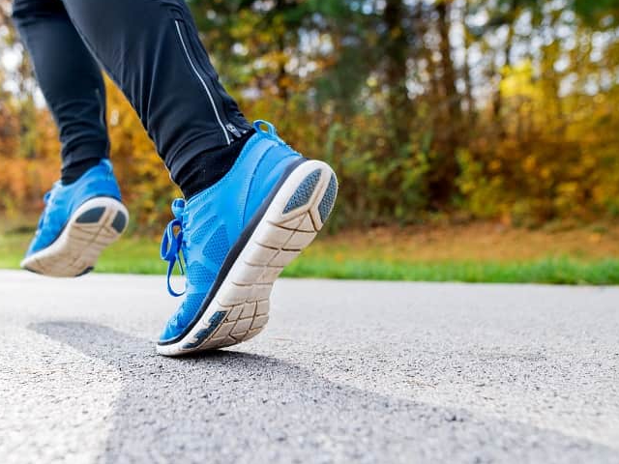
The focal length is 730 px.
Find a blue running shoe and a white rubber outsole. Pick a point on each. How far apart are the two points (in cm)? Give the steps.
Blue running shoe: pixel (242, 242), depth ≈ 76.8 cm
White rubber outsole: pixel (262, 261), depth ≈ 76.1 cm
Difference in the image plane ≈ 2.9 cm
Depth difference = 76.8 - 76.1 = 0.7 cm
Distance = √(difference in the image plane² + depth difference²) = √(2.9² + 0.7²) = 3.0 cm
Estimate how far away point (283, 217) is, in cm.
74.0
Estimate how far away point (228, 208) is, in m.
0.786
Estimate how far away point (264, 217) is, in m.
0.748
